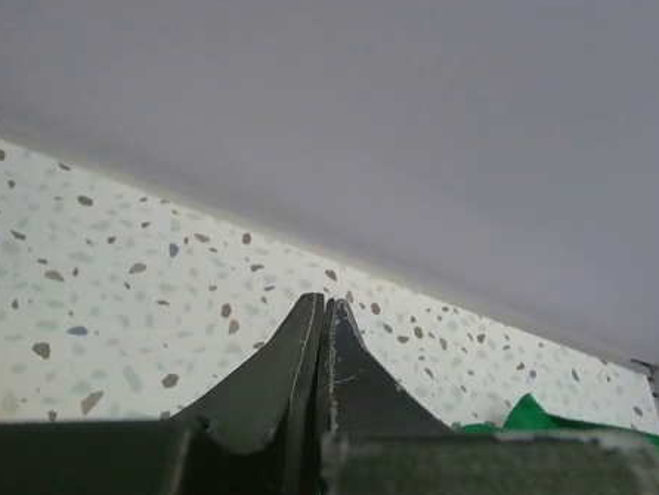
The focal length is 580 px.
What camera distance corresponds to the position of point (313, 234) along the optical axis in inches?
32.51

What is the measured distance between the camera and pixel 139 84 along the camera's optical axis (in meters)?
0.670

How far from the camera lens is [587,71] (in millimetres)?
594

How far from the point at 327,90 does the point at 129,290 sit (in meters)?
0.322

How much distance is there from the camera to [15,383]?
1.879 feet

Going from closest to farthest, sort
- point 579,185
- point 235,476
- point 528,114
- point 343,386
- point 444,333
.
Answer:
point 235,476 < point 343,386 < point 528,114 < point 579,185 < point 444,333

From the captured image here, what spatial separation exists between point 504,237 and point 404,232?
14.0 cm

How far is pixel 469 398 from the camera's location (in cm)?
78.5

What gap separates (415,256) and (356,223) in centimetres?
10.7

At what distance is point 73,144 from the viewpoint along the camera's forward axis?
2.438 feet

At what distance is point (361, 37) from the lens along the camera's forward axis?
0.594 meters

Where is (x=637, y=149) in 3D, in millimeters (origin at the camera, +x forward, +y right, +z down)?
(663, 369, -116)

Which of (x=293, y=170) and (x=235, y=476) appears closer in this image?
(x=235, y=476)

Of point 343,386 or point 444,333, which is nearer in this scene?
point 343,386

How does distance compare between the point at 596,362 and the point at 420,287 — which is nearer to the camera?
the point at 420,287

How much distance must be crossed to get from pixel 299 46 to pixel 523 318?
0.565m

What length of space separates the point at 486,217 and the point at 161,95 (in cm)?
44.4

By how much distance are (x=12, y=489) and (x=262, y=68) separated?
642mm

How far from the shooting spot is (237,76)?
2.119ft

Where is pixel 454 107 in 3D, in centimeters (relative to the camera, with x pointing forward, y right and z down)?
(64.6, 14.4, -16.1)

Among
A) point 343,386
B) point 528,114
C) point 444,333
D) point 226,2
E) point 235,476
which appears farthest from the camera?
point 444,333

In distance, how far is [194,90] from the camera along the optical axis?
26.24 inches

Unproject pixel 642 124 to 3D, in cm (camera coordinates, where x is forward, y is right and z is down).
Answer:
(63.5, 36.0, -14.1)
